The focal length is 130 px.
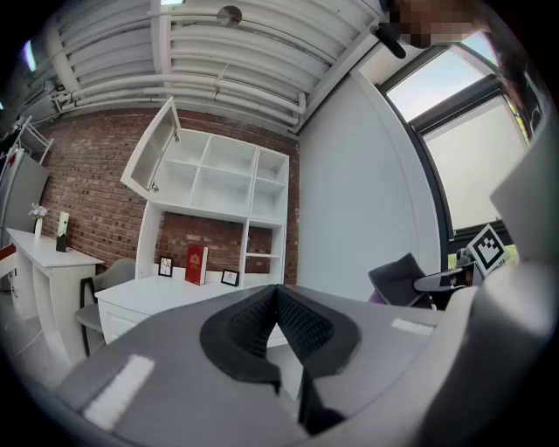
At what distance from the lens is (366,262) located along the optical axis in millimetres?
748

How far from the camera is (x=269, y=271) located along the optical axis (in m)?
1.224

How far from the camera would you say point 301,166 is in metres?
1.634

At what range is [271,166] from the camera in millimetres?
1324

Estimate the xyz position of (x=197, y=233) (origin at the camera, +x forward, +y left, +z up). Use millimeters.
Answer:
(1027, 693, -104)

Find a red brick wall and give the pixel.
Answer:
[88,175]

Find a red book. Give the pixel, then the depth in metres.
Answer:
(196,264), 0.821 metres

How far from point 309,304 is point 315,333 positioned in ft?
0.059

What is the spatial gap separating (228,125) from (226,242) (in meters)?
1.415

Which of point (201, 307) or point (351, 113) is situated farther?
point (351, 113)

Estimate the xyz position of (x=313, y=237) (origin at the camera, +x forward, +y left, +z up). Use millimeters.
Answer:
(1248, -334, -151)

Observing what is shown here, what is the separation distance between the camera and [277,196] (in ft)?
4.090

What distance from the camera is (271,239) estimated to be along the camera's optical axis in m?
1.301

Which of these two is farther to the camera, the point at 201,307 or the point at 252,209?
the point at 252,209

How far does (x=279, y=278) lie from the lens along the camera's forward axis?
936mm

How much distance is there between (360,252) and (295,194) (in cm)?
99.5

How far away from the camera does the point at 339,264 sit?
0.931 m

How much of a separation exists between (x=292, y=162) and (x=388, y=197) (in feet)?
4.140

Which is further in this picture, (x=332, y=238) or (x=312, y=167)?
(x=312, y=167)
